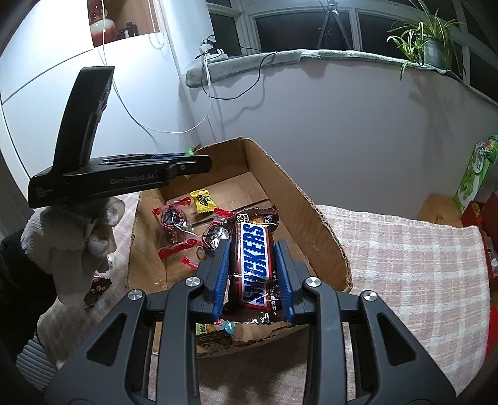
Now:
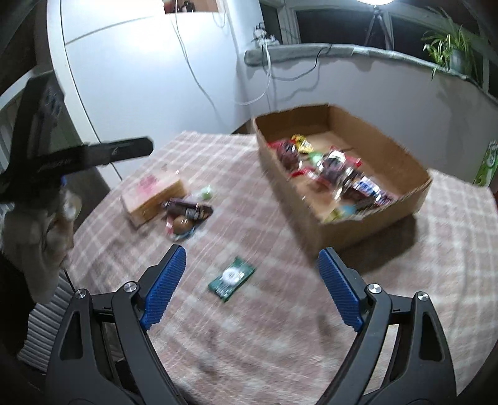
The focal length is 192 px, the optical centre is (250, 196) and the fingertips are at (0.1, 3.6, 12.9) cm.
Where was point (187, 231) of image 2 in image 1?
[92, 301]
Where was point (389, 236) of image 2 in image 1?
[279, 347]
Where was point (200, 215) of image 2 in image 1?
[98, 289]
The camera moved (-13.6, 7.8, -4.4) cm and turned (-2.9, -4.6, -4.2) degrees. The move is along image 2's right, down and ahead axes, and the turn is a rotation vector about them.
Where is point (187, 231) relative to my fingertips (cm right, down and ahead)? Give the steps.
Same point in image 1: (92, 301)
Lens distortion: too large to triangulate
Depth ≈ 23.2 cm
Right of the camera ≈ -7.9 cm
Down from the camera ≈ 4.3 cm
Offset = (right, down, depth) - fingertips = (-7.9, 4.3, 23.2) - (0.1, 3.6, 12.9) = (-8.0, 0.7, 10.3) cm
Between the fingers? no
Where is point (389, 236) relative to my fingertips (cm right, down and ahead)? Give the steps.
Same point in image 1: (279, 347)
Lens distortion: too large to triangulate
Depth ≈ 17.6 cm
Right of the camera ≈ 16.1 cm
Down from the camera ≈ 4.6 cm
Offset = (right, down, depth) - fingertips = (16.1, 4.6, 17.6) - (0.1, 3.6, 12.9) = (16.0, 1.0, 4.7) cm
Between the fingers? no
